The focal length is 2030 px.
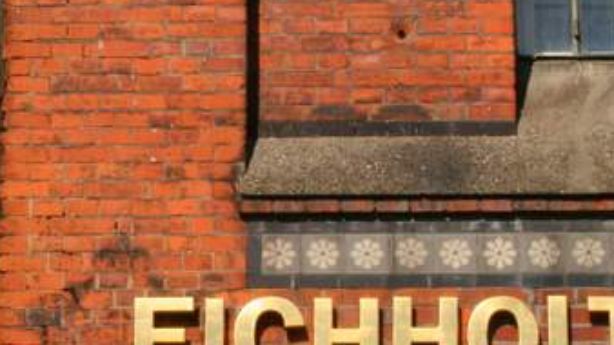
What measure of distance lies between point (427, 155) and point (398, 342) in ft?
2.94

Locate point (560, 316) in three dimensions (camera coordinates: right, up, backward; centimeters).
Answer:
(110, -63, -891)

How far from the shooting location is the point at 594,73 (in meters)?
9.63

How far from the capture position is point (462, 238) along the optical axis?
29.7 feet

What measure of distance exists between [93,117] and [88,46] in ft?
1.11

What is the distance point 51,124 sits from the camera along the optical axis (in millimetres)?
9170

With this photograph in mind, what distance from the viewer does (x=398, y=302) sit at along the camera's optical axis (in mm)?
8917

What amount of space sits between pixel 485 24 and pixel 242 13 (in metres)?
1.13

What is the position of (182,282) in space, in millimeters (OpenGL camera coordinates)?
(-551, -487, -8972)

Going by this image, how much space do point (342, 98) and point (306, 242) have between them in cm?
73

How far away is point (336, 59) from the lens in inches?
369

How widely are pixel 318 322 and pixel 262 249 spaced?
1.39 ft

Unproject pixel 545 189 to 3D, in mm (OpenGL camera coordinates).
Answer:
(1057, -78, -9074)

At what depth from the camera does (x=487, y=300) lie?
8.93 meters

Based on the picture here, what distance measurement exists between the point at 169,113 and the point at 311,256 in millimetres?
926

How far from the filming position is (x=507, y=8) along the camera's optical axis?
31.1 feet

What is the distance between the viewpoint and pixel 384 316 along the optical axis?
8.94 meters

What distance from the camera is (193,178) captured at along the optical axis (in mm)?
9107
